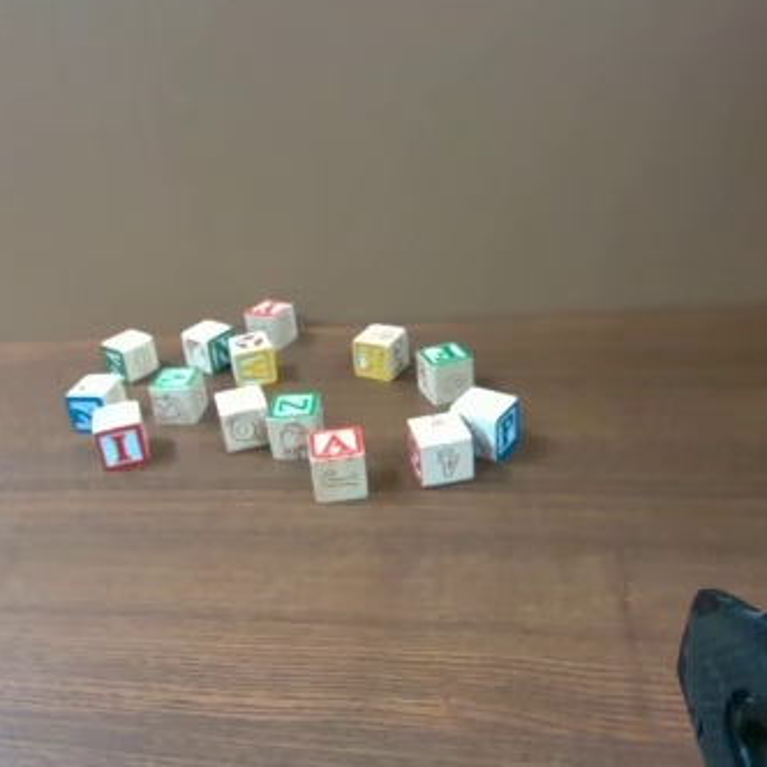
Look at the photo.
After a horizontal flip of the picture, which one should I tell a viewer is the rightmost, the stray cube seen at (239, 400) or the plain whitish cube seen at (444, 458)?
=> the stray cube
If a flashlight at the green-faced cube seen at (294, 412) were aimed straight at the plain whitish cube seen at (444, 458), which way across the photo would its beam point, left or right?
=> right
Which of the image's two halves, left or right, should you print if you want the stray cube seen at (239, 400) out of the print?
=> right
